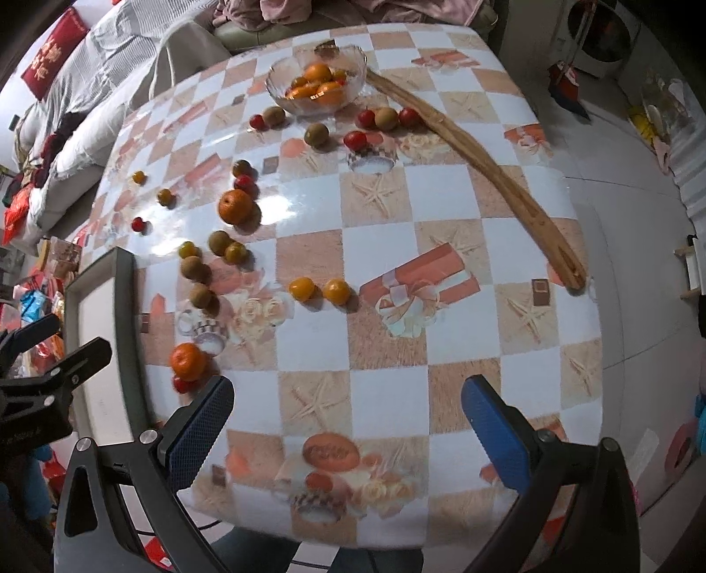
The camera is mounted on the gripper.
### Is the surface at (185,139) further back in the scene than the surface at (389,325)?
yep

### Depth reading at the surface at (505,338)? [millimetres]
204 mm

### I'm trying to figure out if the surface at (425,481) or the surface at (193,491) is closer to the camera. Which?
the surface at (425,481)

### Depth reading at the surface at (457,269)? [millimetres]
220 mm

